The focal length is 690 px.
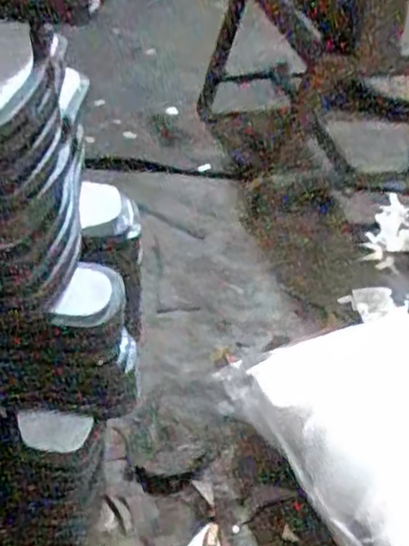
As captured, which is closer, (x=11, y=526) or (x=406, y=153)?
(x=11, y=526)

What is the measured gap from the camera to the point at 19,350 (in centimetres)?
55.5

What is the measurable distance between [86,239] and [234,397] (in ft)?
0.986

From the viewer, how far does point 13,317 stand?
52.3cm

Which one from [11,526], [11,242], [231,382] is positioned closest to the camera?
[11,242]

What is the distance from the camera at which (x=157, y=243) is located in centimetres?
107.7

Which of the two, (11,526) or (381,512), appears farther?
(11,526)

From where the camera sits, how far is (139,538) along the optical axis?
70.6cm

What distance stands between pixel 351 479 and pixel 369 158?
72.3 cm

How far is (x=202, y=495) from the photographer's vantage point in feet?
2.452

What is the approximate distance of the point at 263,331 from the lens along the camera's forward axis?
93.8 centimetres

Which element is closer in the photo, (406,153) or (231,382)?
(231,382)

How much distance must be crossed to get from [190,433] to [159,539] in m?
0.135

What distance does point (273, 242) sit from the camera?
1.070 m

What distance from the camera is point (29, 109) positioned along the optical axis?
42.6 cm

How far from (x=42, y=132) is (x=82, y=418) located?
284mm

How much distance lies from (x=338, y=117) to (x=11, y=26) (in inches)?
31.74

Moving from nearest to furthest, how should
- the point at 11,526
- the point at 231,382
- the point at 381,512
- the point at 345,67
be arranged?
1. the point at 381,512
2. the point at 11,526
3. the point at 231,382
4. the point at 345,67

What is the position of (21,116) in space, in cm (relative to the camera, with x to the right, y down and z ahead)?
(-11.0, -9.4, 42.6)

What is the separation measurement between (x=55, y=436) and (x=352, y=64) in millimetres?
833

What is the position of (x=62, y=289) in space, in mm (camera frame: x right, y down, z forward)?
(-107, 13, 523)

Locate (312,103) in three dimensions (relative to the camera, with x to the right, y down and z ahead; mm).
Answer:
(191, -295, 1229)

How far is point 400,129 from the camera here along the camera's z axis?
1.185m
